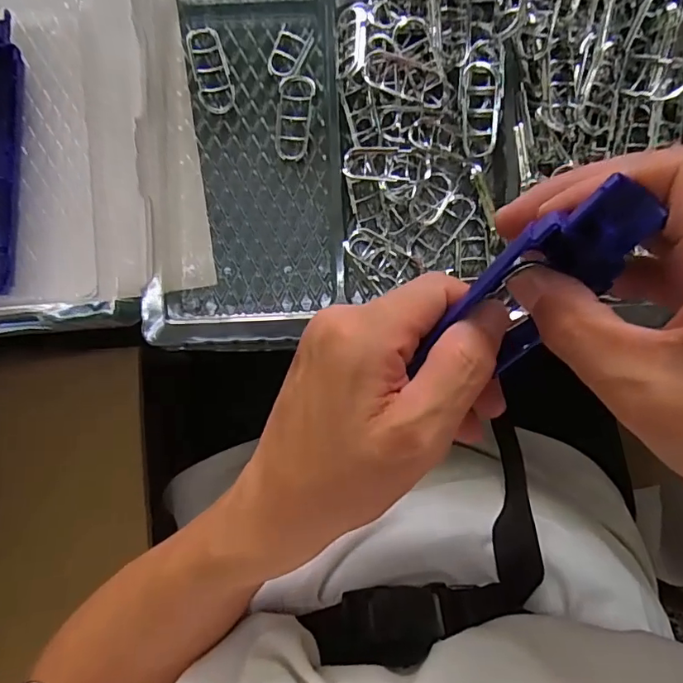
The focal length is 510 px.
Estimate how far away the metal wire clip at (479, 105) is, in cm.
30.3
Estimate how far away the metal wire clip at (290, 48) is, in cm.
32.2
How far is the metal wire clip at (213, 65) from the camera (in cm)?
32.1
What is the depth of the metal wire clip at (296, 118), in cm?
32.1
